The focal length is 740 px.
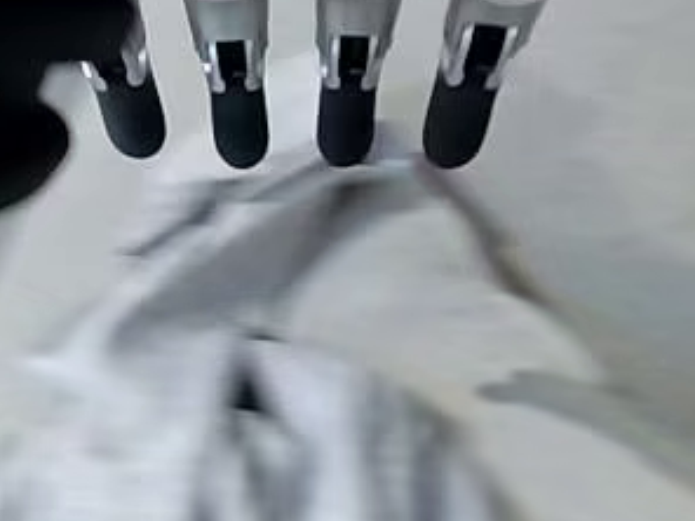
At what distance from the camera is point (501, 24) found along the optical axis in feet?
0.470

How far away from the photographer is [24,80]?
5.6 centimetres

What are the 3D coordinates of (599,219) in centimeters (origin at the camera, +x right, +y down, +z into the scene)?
(10.9, -1.8, 34.2)

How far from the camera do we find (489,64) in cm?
15.9

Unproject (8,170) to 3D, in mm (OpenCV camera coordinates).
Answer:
(-27, -7, 57)

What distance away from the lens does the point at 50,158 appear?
61 millimetres

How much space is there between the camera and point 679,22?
346 mm

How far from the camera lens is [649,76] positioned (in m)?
0.345

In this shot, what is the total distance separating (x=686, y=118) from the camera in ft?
1.125

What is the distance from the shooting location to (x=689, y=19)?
346 mm

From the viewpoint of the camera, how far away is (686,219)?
340 mm

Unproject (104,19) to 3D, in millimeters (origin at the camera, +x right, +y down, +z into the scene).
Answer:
(-20, -20, 59)
